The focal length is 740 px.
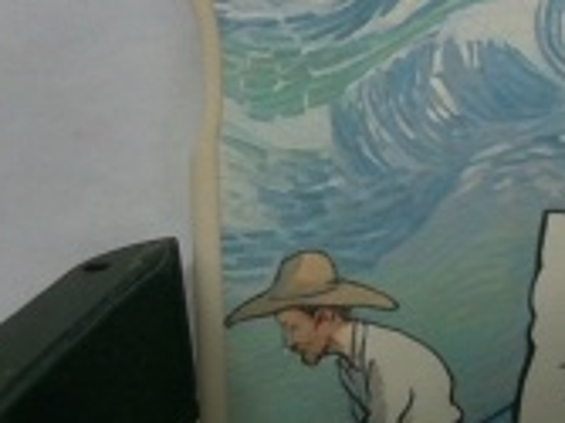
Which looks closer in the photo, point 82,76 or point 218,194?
point 218,194

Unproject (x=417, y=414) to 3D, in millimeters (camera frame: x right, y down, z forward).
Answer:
(14, 22, 78)

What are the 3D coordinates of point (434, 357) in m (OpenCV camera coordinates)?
(0.016, 0.016, 0.078)

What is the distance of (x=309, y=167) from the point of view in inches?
3.23

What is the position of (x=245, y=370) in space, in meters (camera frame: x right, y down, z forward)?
(-0.004, 0.017, 0.083)

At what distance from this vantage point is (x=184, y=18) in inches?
4.28

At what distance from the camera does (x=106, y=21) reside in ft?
0.364

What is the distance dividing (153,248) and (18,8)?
0.047 meters

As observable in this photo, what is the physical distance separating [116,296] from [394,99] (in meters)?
0.035

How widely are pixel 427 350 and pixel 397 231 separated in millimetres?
13

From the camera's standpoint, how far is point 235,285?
3.31 inches

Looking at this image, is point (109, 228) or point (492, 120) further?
point (109, 228)

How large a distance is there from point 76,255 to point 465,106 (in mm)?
59

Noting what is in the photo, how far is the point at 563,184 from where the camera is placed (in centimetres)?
7.6

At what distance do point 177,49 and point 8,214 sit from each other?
0.106 ft

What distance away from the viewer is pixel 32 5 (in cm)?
11.3

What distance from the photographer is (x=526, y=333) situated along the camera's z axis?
7.5cm

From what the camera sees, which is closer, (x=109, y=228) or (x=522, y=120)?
(x=522, y=120)

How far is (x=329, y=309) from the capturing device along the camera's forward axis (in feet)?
0.264

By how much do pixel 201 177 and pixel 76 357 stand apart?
0.080 feet

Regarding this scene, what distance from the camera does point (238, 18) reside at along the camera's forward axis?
0.281 ft
